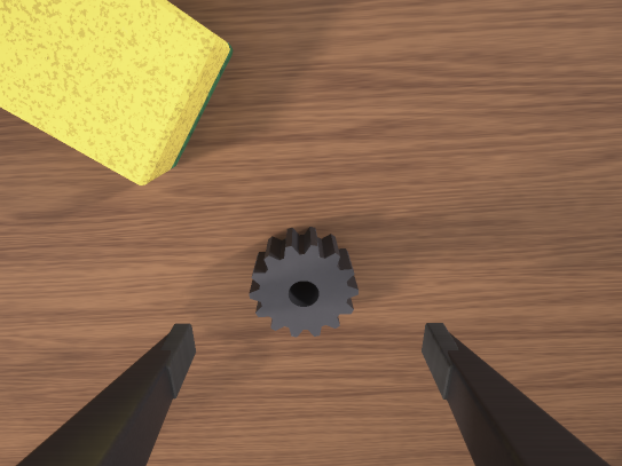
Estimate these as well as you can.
<question>I need to know which is nearer the camera, the sponge near (77, 53) or the gear near (304, 295).</question>
<answer>sponge</answer>
<question>How much distance separates the camera from the spot at (277, 87) (cm)? Leave out the unit.</question>
<answer>13.7</answer>
<question>How much is the distance from the sponge near (77, 53) to the gear near (304, 295) (cm)? Leave out the unit.</question>
<answer>12.9</answer>
<question>Checking: how far is the spot at (13, 151) from the spot at (374, 314) (cm)? Leave out the unit.</question>
<answer>19.3</answer>
<question>Find the depth of the spot at (262, 118). Report lengths in cm. Leave out the unit.</question>
<answer>14.2</answer>
<question>Between the spot at (262, 118) and the spot at (432, 419), how far is it (cm)? Leave out the unit.</question>
<answer>21.3</answer>
<question>depth check: the spot at (432, 419) beyond the spot at (13, 151)? Answer yes or no.</question>
<answer>yes</answer>
<question>Checking: how far is the spot at (336, 31) from my camera right now (cm)? Leave out the unit.</question>
<answer>13.0</answer>
